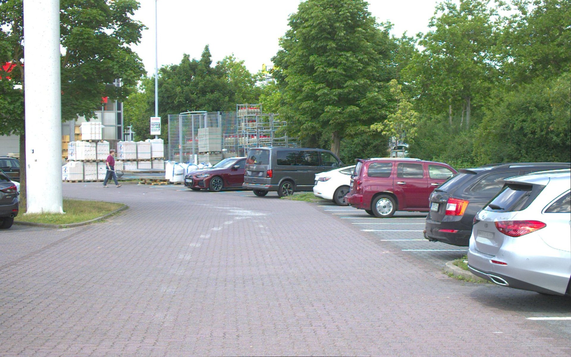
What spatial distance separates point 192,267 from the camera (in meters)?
15.0

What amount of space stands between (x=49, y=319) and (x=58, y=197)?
16.7m

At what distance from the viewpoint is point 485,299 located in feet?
37.8

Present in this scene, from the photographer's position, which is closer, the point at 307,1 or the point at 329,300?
the point at 329,300

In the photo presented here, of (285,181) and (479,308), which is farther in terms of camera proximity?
(285,181)

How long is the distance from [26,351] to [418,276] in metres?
6.63

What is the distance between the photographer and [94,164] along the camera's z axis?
56332 mm

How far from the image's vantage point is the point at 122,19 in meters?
29.0

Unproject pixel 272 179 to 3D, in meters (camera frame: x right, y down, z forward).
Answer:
(-0.42, 0.16, 39.24)

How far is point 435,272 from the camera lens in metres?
14.0

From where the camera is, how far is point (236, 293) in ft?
38.6

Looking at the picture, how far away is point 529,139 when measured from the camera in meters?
39.2

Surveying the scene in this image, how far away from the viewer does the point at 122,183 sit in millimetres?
48368

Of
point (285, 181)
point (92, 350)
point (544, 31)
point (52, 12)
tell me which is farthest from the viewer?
point (544, 31)

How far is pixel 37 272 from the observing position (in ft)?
45.0

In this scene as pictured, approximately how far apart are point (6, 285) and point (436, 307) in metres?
5.25

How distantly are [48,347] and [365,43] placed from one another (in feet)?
132

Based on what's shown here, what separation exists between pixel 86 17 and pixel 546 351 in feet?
67.5

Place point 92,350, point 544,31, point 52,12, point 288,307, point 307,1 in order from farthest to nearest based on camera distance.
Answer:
1. point 544,31
2. point 307,1
3. point 52,12
4. point 288,307
5. point 92,350

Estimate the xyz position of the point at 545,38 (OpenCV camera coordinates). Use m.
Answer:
(14.42, -7.47, 56.17)

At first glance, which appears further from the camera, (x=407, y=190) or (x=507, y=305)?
(x=407, y=190)

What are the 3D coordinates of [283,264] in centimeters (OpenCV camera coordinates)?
(0, 131, 1513)

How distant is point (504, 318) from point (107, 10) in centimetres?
1934
